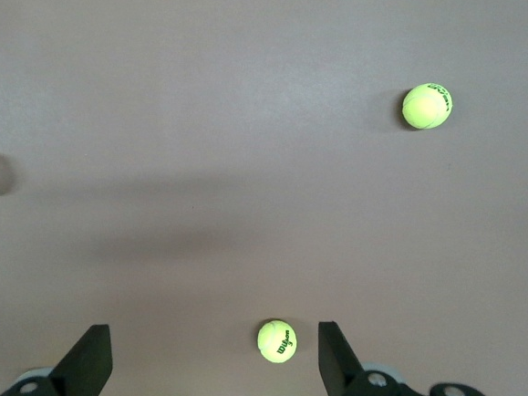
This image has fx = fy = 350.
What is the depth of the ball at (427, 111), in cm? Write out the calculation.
Real size ≈ 6.5 cm
Opposite edges: (427, 83), (427, 128)
Apparent size = 128 − 83 = 45 px
Depth = focal length × real size / apparent size = 350 × 6.5 / 45 = 50.6 cm
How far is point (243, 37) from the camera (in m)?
0.55
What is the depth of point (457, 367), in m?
0.66
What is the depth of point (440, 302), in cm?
63.2
